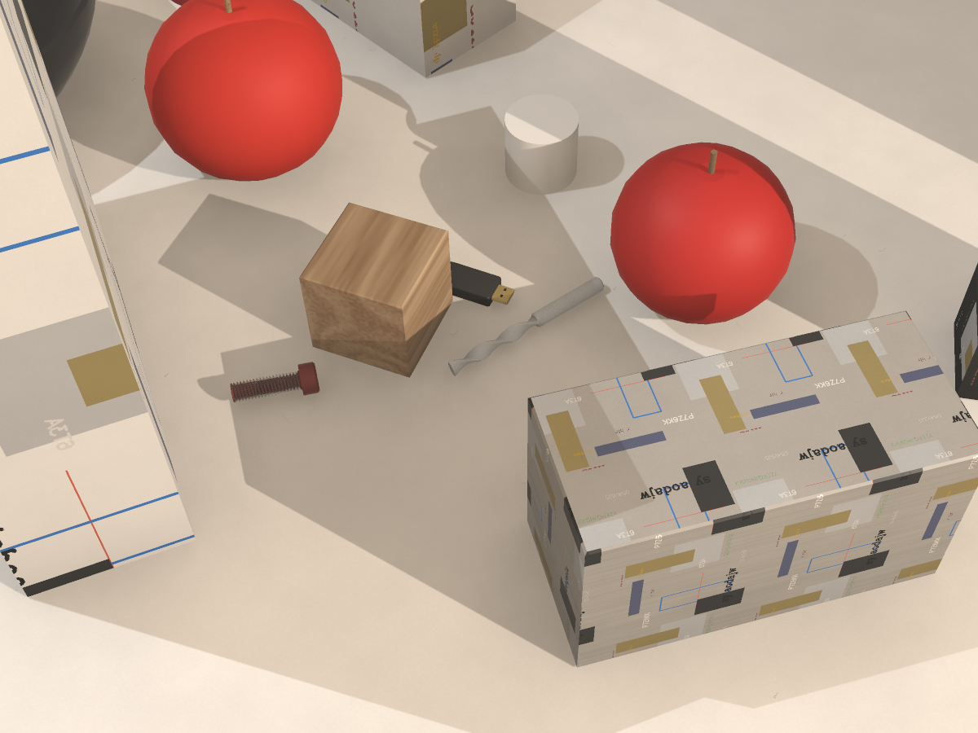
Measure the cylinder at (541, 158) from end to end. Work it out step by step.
True size ≈ 4.3 cm
Edge pixels: (541, 94), (541, 194)
Size in pixels = 194 − 94 = 100 px
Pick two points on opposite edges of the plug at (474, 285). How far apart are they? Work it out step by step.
True size ≈ 2.6 cm
Edge pixels: (451, 278), (510, 297)
Size in pixels = √((510 − 451)² + (297 − 278)²) = 62 px
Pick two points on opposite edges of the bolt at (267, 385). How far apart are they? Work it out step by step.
True size ≈ 3.3 cm
Edge pixels: (232, 392), (316, 377)
Size in pixels = √((316 − 232)² + (392 − 377)²) = 85 px
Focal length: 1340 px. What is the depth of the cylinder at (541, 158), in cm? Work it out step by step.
Distance = focal length × true size ÷ size in pixels = 1340 × 4.3 ÷ 100 = 57.6 cm
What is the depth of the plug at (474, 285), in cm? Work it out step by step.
Distance = focal length × true size ÷ size in pixels = 1340 × 2.6 ÷ 62 = 56.2 cm
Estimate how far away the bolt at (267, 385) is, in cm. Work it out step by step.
Distance = focal length × true size ÷ size in pixels = 1340 × 3.3 ÷ 85 = 52.0 cm
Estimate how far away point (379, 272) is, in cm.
50.6
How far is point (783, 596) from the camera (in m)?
0.45
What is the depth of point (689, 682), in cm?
44.8
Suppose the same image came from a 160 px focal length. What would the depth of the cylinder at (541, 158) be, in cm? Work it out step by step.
Distance = focal length × true size ÷ size in pixels = 160 × 4.3 ÷ 100 = 6.9 cm
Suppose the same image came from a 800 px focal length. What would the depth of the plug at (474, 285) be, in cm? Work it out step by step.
Distance = focal length × true size ÷ size in pixels = 800 × 2.6 ÷ 62 = 33.5 cm
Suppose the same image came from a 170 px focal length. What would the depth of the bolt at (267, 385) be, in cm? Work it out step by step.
Distance = focal length × true size ÷ size in pixels = 170 × 3.3 ÷ 85 = 6.6 cm
